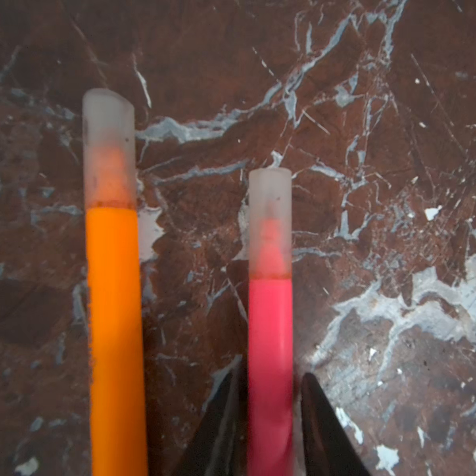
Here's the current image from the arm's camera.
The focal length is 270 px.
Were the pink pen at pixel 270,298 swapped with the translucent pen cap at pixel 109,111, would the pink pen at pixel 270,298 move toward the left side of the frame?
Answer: yes
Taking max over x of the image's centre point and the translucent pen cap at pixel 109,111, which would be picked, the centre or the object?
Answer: the centre
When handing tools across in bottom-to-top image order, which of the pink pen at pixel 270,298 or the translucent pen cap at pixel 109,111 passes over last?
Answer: the translucent pen cap
